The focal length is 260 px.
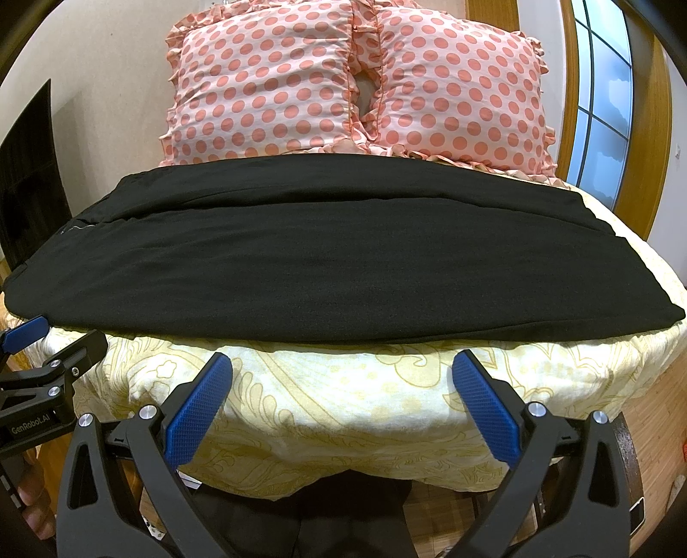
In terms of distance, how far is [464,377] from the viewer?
9.3 centimetres

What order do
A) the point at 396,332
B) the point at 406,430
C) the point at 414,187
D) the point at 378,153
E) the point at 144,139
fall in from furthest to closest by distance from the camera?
the point at 144,139, the point at 378,153, the point at 414,187, the point at 396,332, the point at 406,430

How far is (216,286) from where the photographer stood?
149 mm

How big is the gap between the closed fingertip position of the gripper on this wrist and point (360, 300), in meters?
0.028

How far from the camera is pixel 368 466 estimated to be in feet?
0.351

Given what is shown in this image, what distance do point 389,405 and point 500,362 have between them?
0.060 metres

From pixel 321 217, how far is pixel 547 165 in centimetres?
61.6

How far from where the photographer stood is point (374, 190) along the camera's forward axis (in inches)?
10.15

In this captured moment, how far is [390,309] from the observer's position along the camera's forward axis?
0.127 m

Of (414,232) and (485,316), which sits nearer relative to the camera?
(485,316)

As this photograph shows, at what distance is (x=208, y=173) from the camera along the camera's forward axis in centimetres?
35.1

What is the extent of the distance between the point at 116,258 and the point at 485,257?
0.317 m

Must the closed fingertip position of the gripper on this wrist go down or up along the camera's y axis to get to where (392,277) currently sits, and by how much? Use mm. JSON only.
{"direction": "up", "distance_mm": 38}

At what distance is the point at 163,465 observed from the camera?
4.1 cm

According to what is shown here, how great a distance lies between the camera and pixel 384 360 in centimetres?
11.3

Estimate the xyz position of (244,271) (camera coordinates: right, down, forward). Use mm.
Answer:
(-62, -5, 161)

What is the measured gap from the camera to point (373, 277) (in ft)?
0.496

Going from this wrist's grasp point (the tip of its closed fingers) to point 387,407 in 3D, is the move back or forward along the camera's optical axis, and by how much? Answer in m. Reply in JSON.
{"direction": "back", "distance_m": 0.032}

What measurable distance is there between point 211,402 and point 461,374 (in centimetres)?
9.9

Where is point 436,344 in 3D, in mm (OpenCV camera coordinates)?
(45, 31, 119)

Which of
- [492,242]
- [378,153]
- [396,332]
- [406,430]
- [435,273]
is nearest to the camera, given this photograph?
[406,430]

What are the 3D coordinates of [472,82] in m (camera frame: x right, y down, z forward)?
(0.245, -0.373, 0.350)

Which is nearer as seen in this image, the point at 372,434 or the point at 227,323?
the point at 372,434

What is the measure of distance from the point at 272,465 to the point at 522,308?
0.521 ft

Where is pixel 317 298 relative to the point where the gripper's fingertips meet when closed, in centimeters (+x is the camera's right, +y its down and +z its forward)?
(-1.4, -2.7, 0.7)

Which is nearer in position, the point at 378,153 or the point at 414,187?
the point at 414,187

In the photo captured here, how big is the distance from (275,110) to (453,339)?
1.632ft
